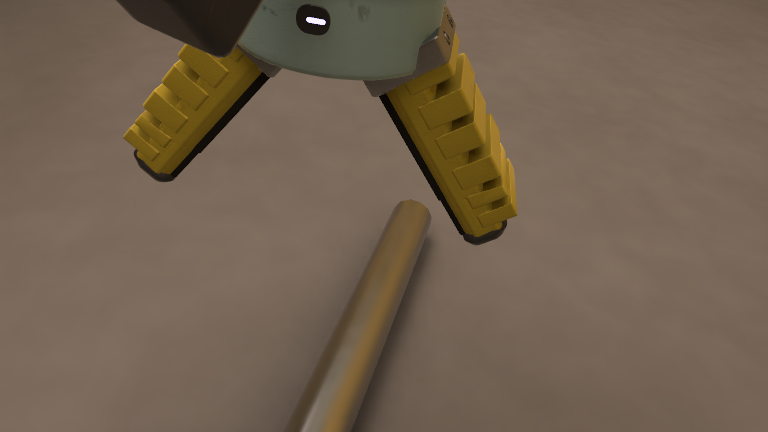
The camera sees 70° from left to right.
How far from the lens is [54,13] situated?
0.827 meters

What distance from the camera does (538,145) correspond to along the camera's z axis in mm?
669

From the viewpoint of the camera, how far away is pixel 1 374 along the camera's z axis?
33.8cm

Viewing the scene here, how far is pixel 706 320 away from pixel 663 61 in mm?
693

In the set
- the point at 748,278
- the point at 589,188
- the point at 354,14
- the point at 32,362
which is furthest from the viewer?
the point at 589,188

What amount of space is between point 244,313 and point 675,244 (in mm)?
410

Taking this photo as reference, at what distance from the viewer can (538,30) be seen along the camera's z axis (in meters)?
1.053

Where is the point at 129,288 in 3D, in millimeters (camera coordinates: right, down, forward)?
(-188, 54, 406)

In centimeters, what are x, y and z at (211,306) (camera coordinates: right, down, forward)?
(-12.6, 6.6, 40.1)

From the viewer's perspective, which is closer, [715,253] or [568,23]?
[715,253]

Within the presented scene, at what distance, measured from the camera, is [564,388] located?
0.380 m

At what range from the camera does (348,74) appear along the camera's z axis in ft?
0.525

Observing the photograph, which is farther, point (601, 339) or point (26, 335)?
point (601, 339)

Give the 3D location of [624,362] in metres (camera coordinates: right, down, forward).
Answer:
(0.177, 0.108, 0.406)

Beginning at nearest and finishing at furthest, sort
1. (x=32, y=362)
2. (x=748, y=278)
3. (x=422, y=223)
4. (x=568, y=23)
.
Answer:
(x=32, y=362), (x=422, y=223), (x=748, y=278), (x=568, y=23)

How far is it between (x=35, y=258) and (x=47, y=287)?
0.037 m

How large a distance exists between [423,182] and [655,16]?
983mm

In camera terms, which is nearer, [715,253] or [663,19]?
[715,253]

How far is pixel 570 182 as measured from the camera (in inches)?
23.87

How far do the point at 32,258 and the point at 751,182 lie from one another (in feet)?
2.459

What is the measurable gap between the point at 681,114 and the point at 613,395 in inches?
22.51

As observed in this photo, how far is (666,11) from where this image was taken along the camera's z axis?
1.300 meters

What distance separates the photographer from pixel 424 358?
38.6 centimetres
